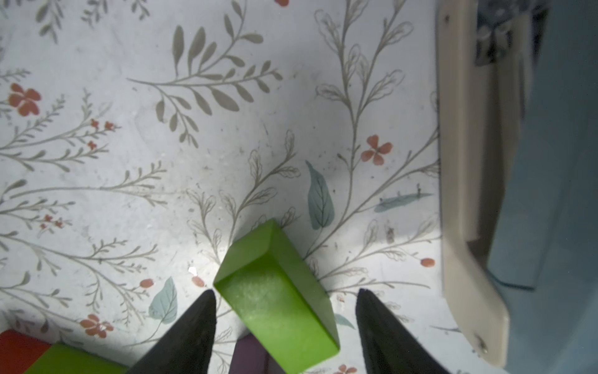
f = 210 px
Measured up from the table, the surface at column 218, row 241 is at 0.0 inches.
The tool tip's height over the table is 1.0 inches.
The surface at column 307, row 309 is 1.1 inches above the table.
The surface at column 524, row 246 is 1.5 inches above the table.
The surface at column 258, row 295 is 1.1 inches above the table.
